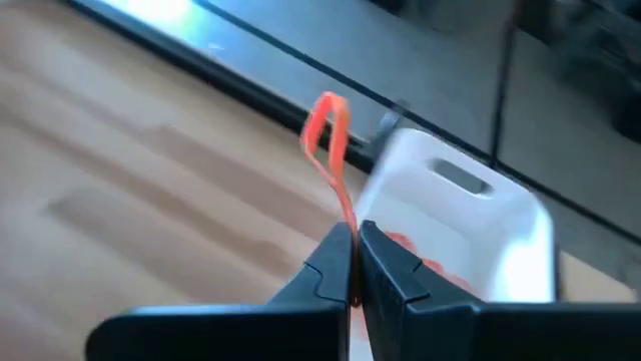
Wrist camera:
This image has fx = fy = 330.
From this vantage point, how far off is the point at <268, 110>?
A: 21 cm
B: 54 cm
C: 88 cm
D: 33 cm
D
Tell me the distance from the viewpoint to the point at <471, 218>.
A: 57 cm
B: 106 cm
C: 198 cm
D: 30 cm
D
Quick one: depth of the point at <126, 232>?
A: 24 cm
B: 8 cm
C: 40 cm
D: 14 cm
A
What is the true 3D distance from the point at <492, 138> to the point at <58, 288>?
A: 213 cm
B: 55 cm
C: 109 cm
A
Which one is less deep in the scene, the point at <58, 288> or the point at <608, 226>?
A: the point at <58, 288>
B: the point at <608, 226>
A
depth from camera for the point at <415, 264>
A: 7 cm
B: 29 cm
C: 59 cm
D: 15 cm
A
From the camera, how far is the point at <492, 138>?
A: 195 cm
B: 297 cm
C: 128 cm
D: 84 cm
A
